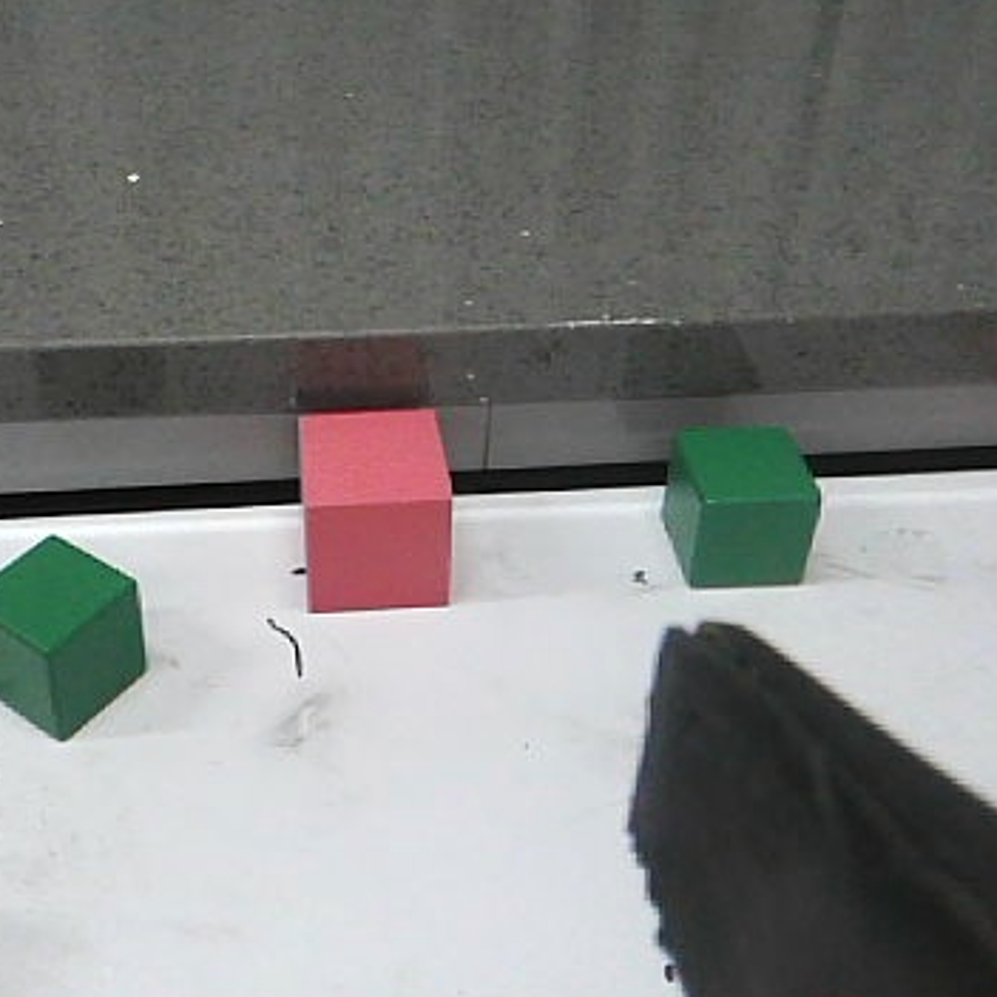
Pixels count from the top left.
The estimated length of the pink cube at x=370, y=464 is three inches.
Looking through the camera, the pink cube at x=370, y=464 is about twenty-two inches away.
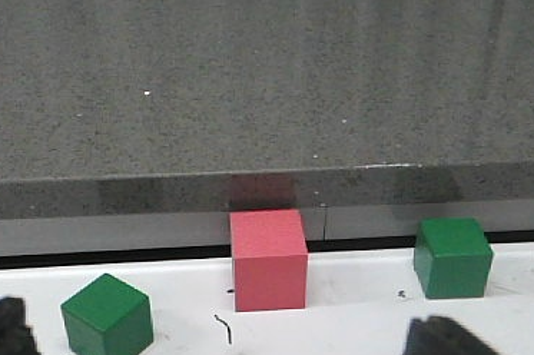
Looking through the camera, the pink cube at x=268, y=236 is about twenty-two inches away.
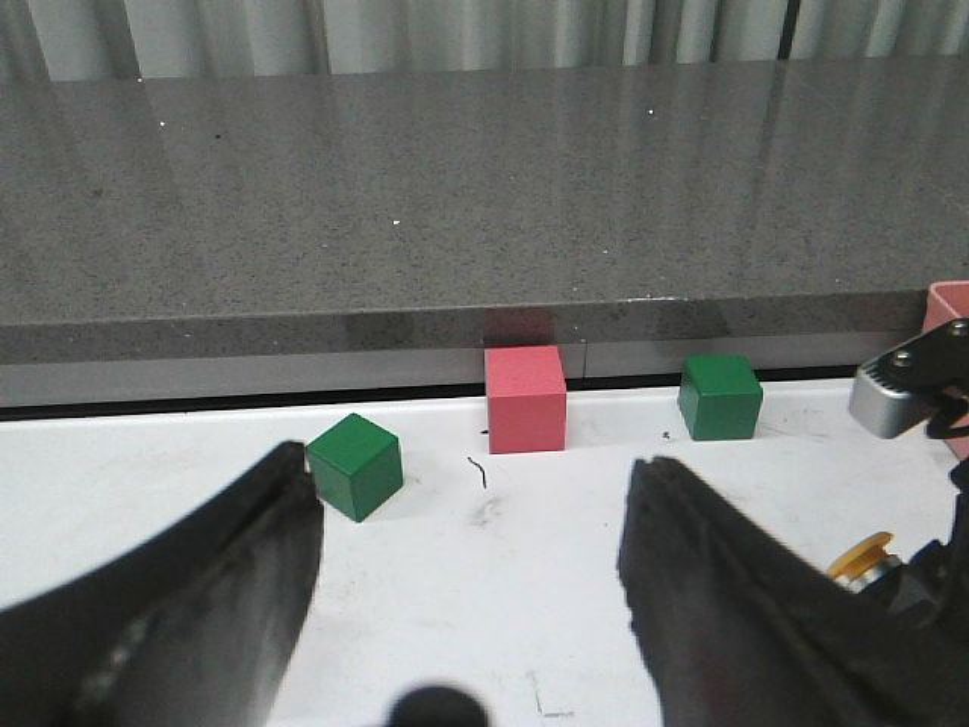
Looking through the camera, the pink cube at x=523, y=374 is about twenty-two inches away.
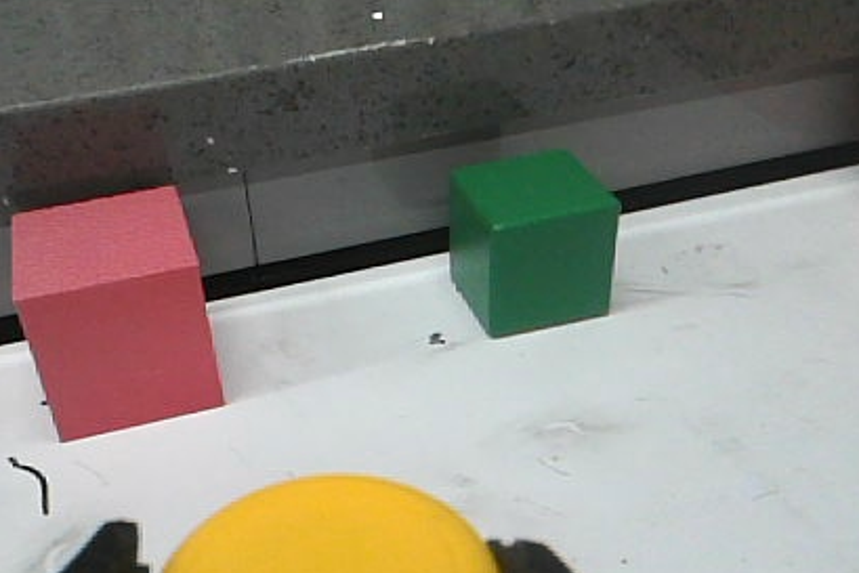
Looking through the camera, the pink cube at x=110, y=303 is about thirteen inches away.
